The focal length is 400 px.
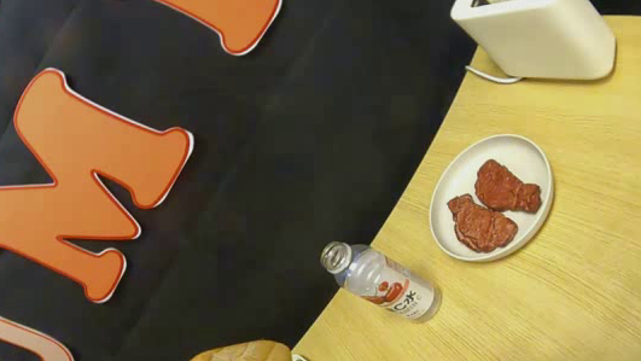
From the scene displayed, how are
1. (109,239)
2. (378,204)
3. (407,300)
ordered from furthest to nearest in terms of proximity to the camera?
1. (378,204)
2. (109,239)
3. (407,300)

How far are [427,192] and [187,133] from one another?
0.44 metres

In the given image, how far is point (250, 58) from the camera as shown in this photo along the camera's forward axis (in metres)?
0.63

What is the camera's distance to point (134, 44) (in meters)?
0.55

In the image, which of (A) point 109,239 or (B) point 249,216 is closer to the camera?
(A) point 109,239

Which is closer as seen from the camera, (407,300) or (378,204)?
(407,300)

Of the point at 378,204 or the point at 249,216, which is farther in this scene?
the point at 378,204

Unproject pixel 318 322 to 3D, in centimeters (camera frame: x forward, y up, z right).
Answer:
(74.4, -32.4, 0.8)

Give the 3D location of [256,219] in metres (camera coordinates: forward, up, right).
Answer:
(0.684, -0.078, -0.114)

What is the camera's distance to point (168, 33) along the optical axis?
1.867 feet

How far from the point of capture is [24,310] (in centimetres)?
53.9

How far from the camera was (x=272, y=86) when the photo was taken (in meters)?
0.65

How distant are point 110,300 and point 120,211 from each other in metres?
0.20

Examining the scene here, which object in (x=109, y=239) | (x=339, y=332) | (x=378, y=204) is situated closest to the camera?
(x=109, y=239)

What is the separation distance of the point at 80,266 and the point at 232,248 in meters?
0.28

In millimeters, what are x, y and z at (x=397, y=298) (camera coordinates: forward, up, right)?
(488, -170, 110)

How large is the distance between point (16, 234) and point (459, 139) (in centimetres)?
83.2

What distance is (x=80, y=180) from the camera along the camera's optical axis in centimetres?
54.6

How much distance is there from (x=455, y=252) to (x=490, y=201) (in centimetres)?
10.3

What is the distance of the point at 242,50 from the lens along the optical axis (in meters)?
0.62

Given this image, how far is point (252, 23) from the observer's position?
2.035 feet

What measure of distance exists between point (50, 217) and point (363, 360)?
60.4 centimetres

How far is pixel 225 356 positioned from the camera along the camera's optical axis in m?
0.10
